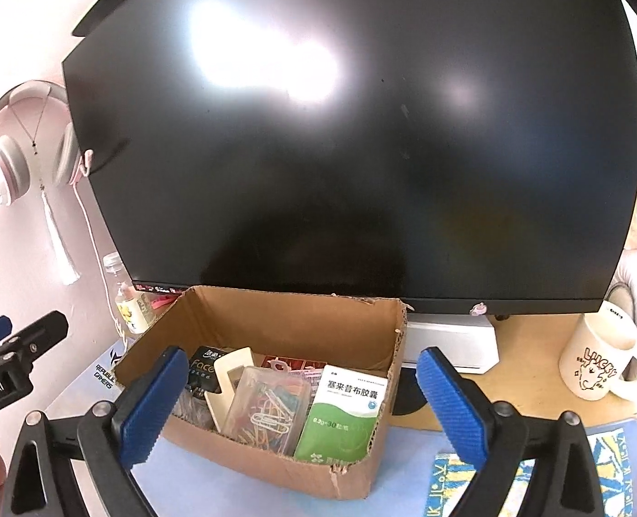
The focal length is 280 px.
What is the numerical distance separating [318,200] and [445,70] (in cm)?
14.1

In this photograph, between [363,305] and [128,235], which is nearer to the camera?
[363,305]

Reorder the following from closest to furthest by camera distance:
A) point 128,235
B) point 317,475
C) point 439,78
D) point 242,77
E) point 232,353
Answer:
point 317,475 → point 439,78 → point 242,77 → point 232,353 → point 128,235

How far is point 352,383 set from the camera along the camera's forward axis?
181 mm

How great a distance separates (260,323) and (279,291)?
49 mm

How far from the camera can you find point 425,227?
0.210 m

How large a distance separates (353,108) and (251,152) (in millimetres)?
87

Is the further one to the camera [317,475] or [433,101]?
[433,101]

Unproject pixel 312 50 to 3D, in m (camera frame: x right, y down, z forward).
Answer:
(-0.002, -0.145, 0.156)

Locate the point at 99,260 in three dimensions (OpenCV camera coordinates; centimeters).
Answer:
(-34.4, 0.0, 34.6)

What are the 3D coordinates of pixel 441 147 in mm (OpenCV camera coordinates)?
(87, -78, 173)

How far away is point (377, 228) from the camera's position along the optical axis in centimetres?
22.1

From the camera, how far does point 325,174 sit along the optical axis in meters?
0.208

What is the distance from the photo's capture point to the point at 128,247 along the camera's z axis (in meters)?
0.313

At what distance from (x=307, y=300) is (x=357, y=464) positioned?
6.60 inches

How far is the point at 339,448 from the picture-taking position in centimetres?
14.9

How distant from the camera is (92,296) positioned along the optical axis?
372 millimetres

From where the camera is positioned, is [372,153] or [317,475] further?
[372,153]

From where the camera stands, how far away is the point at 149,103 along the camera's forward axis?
0.656 feet

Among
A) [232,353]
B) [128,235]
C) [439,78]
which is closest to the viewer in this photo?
[439,78]

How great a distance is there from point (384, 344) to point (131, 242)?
0.330 m

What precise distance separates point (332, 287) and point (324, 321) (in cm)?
3.7

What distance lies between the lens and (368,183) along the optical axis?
0.666 ft
